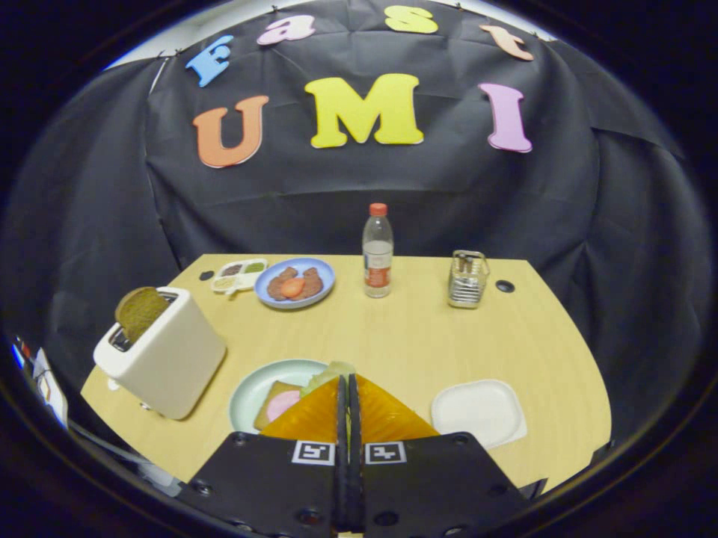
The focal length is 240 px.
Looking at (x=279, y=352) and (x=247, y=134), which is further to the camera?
(x=247, y=134)

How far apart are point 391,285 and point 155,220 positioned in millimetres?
1025

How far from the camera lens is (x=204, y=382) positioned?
30.0 centimetres

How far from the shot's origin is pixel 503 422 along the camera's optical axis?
0.726 ft

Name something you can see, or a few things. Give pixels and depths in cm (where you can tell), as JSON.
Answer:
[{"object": "brown bread slice", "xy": [139, 312]}, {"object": "white tray", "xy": [478, 411], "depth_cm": 25.4}, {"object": "pale green plate", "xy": [257, 385], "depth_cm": 31.3}, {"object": "wooden table", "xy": [407, 336], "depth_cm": 43.0}, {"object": "wire holder", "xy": [467, 279]}, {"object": "white toaster", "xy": [164, 359], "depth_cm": 22.9}]

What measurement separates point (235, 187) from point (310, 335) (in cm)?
68.0

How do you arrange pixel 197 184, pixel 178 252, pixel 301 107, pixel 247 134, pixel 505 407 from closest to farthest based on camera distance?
pixel 505 407 < pixel 301 107 < pixel 247 134 < pixel 197 184 < pixel 178 252

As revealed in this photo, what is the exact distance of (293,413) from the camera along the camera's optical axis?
9.0 centimetres

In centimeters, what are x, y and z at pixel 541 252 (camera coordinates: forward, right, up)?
(74.9, 72.8, 7.8)

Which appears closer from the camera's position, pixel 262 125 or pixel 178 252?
pixel 262 125

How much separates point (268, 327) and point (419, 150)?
707mm

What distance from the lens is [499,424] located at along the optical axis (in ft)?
0.723

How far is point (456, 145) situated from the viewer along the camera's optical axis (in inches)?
24.32

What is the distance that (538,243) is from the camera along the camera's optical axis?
0.737 metres

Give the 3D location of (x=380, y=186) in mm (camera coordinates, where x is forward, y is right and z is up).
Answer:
(731, 69, 304)

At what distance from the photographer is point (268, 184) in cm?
74.8

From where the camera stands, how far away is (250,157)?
0.695m

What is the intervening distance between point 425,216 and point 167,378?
827mm
